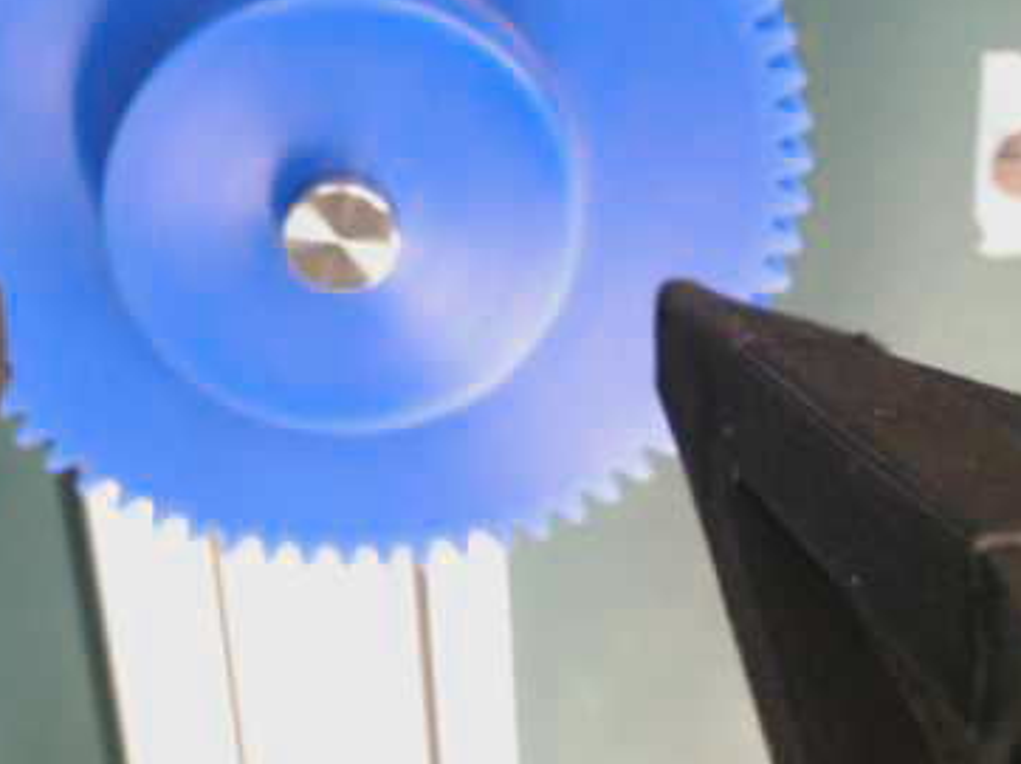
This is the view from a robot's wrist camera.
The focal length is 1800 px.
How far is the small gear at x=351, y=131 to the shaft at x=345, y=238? The 3D distance between the small gear and the shaft comes to 1.1 cm.
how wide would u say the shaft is The width of the shaft is 1.2 cm.
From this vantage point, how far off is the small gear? From the look of it, the small gear is 18.4 cm from the camera.
